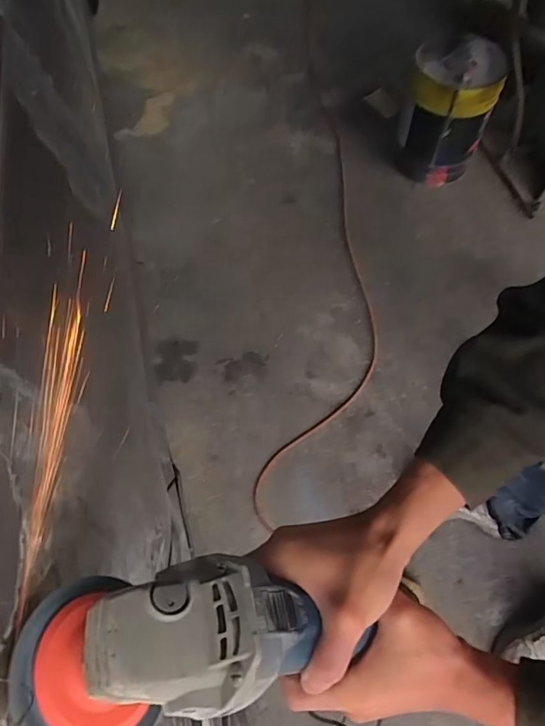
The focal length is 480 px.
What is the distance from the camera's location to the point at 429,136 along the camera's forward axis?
63.66 inches

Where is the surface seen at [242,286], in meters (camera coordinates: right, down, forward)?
(-0.089, -0.228, 1.438)

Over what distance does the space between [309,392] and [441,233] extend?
69.8cm

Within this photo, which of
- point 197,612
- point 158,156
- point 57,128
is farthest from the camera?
point 158,156

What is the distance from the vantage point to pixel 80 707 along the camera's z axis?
10.20 inches

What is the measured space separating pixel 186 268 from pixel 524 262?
1024 mm

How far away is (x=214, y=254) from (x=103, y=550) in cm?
118.3

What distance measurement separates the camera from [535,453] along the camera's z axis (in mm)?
347

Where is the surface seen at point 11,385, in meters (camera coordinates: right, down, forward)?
(-0.181, 0.016, 0.334)

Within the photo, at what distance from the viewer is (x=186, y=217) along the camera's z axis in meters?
1.745

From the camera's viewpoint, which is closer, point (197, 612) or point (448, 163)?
point (197, 612)

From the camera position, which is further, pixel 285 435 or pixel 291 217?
pixel 291 217

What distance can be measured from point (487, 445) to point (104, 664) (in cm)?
26.9

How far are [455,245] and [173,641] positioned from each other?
4.870ft

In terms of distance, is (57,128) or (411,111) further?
(411,111)

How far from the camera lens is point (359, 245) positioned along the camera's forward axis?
1554mm

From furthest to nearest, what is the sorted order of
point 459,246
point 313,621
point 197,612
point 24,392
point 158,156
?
point 158,156 > point 459,246 > point 24,392 > point 313,621 > point 197,612

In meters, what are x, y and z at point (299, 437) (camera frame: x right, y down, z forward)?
(0.069, 0.191, 1.224)

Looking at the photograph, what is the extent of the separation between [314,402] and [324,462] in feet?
0.541

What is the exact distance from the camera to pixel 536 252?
4.873ft

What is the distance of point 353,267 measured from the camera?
4.995 feet

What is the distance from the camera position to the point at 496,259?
4.823 ft

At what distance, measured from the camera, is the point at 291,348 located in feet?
4.405
